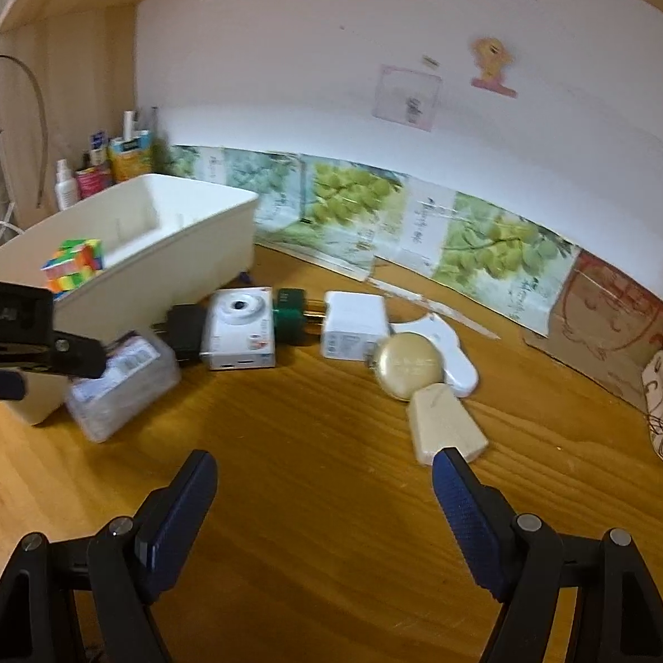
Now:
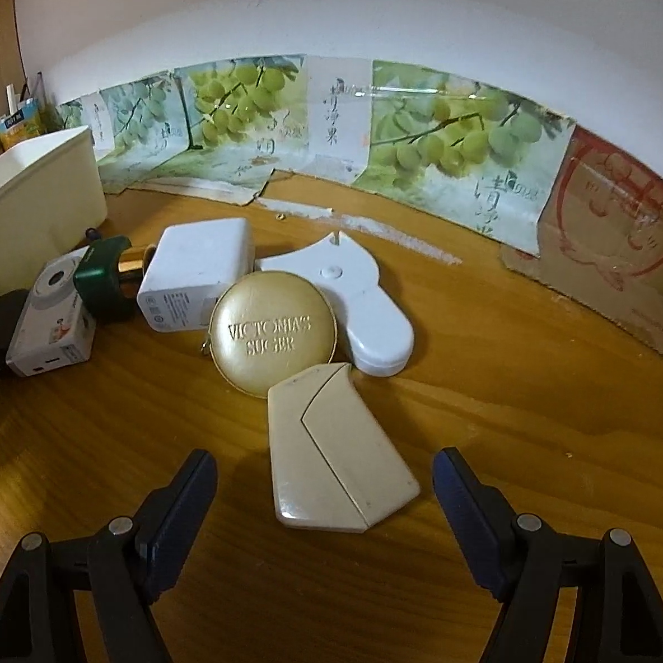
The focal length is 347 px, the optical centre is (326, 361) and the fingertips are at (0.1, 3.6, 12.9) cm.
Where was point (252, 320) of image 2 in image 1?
[402, 357]
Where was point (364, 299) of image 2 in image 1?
[452, 354]
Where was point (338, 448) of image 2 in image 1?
[452, 424]
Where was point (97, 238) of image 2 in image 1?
[247, 281]
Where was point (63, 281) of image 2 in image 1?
[250, 309]
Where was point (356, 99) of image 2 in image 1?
[440, 215]
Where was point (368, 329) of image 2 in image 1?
[455, 370]
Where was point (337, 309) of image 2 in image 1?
[440, 358]
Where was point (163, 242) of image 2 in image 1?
[332, 301]
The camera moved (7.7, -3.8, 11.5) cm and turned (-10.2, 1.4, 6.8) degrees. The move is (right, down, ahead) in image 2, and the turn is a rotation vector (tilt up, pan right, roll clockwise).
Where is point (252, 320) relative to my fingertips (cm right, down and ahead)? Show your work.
Same point in image 1: (402, 357)
Lens distortion: small
Without the rotation = (402, 357) rotated by (10.2, -1.4, -6.8) degrees = (390, 286)
Disparity in x = 390 − 252 = 138 px
Pixels from centre = 390 − 326 = 64 px
Depth = (focal length × move right − pixels from centre × move ahead) ÷ disparity = (347 × 7.7 − 64 × 11.5) ÷ 138 = (2671.9 − 736) ÷ 138 = 1935.9 ÷ 138 = 14.0 cm
Right of the camera = (x − centre x) × depth ÷ focal length = (252 − 326) × 14.0 ÷ 347 = -3.0 cm
Down from the camera = (y − centre y) × depth ÷ focal length = (320 − 361) × 14.0 ÷ 347 = -1.7 cm
Offset = (right, down, depth) − fingertips = (-3.0, -1.7, 14.0) − (0.1, 3.6, 12.9) = (-3.1, -5.3, 1.1) cm
Between the fingers? no
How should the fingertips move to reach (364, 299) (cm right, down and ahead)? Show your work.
Same point in image 1: (452, 354)
Lens distortion: too large to triangulate
Depth ≈ 15.6 cm
Right of the camera = (x − centre x) × depth ÷ focal length = (364 − 326) × 15.6 ÷ 347 = 1.7 cm
Down from the camera = (y − centre y) × depth ÷ focal length = (299 − 361) × 15.6 ÷ 347 = -2.8 cm
Offset = (right, down, depth) − fingertips = (1.7, -2.8, 15.6) − (0.1, 3.6, 12.9) = (1.6, -6.4, 2.7) cm
Between the fingers? no
